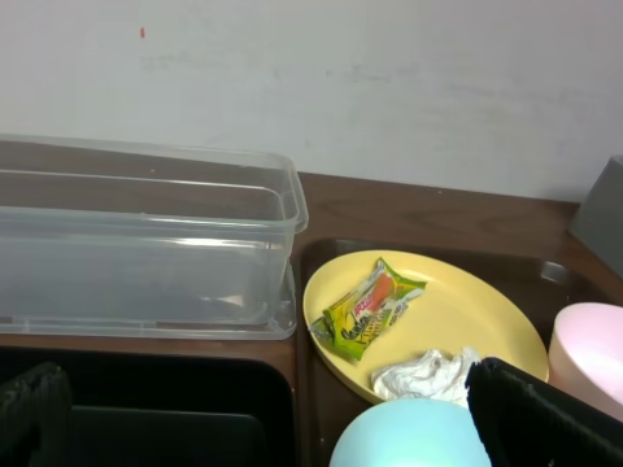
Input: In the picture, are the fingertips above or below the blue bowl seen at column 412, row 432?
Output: Above
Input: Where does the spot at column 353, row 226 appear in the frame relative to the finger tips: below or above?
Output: Above
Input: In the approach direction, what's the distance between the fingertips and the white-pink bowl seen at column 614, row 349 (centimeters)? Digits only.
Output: 17.8
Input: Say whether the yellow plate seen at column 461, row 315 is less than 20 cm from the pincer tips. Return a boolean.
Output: False
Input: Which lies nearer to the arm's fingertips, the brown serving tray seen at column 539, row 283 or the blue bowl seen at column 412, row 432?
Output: blue bowl
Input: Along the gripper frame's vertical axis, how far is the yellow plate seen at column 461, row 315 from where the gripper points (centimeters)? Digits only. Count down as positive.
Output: 15.3
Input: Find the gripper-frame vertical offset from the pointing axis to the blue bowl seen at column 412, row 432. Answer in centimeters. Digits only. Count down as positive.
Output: 13.7
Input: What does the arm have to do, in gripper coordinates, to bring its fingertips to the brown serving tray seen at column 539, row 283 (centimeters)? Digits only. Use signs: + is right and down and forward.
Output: 27.6, 15.9, 28.9
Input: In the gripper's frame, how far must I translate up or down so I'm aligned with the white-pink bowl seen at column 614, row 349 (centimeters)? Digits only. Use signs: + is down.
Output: 14.8
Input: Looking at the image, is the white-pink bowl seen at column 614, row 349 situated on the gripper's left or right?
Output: right
